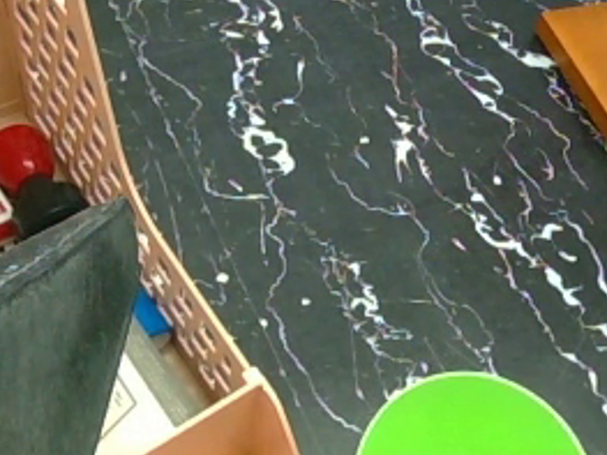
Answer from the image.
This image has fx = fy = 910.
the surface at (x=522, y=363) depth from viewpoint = 0.512 m.
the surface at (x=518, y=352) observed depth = 0.515 m.
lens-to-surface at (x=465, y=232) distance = 0.557 m.
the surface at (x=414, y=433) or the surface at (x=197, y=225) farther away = The surface at (x=197, y=225).
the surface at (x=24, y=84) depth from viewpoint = 0.542 m.
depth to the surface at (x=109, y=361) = 0.144 m.
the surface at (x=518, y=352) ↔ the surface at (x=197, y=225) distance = 0.200 m.
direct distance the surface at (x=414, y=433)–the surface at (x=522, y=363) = 0.204 m.
